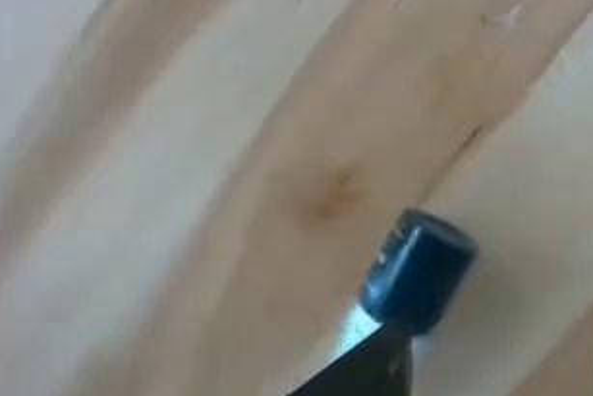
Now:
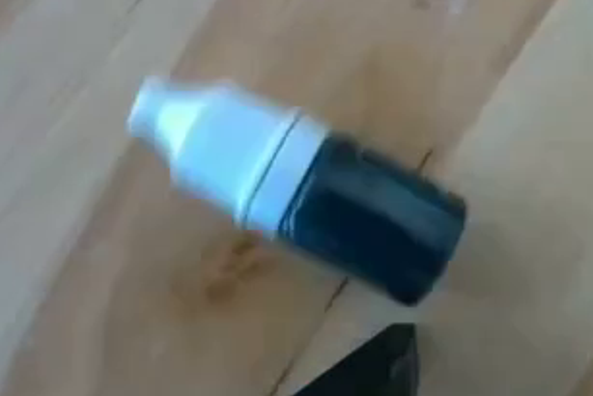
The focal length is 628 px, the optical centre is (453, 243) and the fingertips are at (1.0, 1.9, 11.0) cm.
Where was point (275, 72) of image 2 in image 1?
[376, 65]
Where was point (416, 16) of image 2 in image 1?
[479, 28]
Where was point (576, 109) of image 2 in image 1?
out of view
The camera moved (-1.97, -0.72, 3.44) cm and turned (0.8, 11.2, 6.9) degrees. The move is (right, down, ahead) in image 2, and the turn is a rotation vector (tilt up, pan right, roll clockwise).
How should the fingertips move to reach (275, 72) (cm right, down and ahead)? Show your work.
Match in image 1: (376, 65)
Lens distortion: small
Corrected for the turn = (376, 65) rotated by (-0.8, -11.2, -6.9) degrees = (226, 85)
Shift in x = 226 - 275 = -49 px
Pixels from centre = 226 - 453 = -227 px
Depth = (focal length * move right - pixels from centre * move ahead) / shift = (628 * (-1.97) - (-227) * 3.44) / (-49) = (-1237.16 - (-780.88)) / (-49) = -456.28 / (-49) = 9.3 cm
Right of the camera = (x - centre x) * depth / focal length = (275 - 453) * 9.3 / 628 = -2.6 cm
Down from the camera = (y - centre y) * depth / focal length = (72 - 243) * 9.3 / 628 = -2.5 cm
Offset = (right, down, depth) - fingertips = (-2.6, -2.5, 9.3) - (1.0, 1.9, 11.0) = (-3.6, -4.4, -1.7) cm
If I closed now, would that point be between the fingertips? no
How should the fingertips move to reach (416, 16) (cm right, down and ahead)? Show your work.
Match in image 1: (479, 28)
Lens distortion: small
Corrected for the turn = (479, 28) rotated by (-0.8, -11.2, -6.9) degrees = (330, 40)
Shift in x = 330 - 416 = -86 px
Pixels from centre = 330 - 453 = -123 px
Depth = (focal length * move right - pixels from centre * move ahead) / shift = (628 * (-1.97) - (-123) * 3.44) / (-86) = (-1237.16 - (-423.12)) / (-86) = -814.04 / (-86) = 9.5 cm
Right of the camera = (x - centre x) * depth / focal length = (416 - 453) * 9.5 / 628 = -0.6 cm
Down from the camera = (y - centre y) * depth / focal length = (16 - 243) * 9.5 / 628 = -3.4 cm
Offset = (right, down, depth) - fingertips = (-0.6, -3.4, 9.5) - (1.0, 1.9, 11.0) = (-1.6, -5.3, -1.5) cm
If I closed now, would that point be between the fingertips? no
